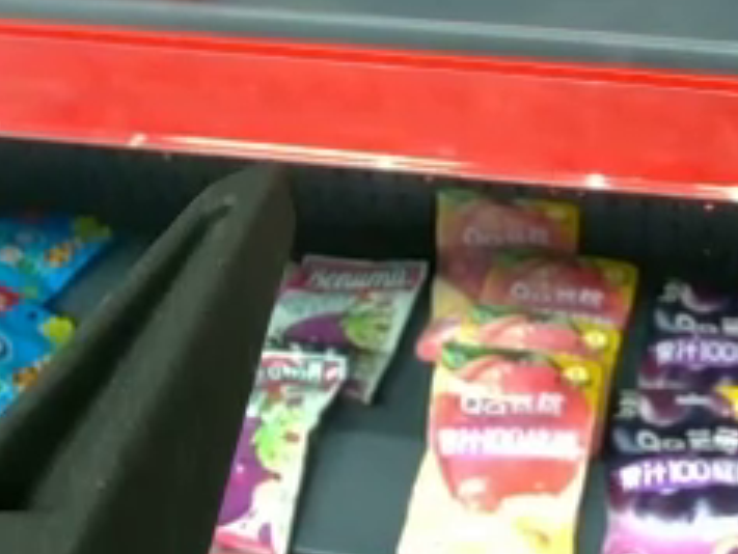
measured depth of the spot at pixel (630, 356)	71.3 cm.
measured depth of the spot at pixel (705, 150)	31.6 cm.
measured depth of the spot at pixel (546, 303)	72.6 cm.
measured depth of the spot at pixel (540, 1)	34.3 cm.
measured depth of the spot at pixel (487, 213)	77.2 cm.
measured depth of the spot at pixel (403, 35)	34.3 cm.
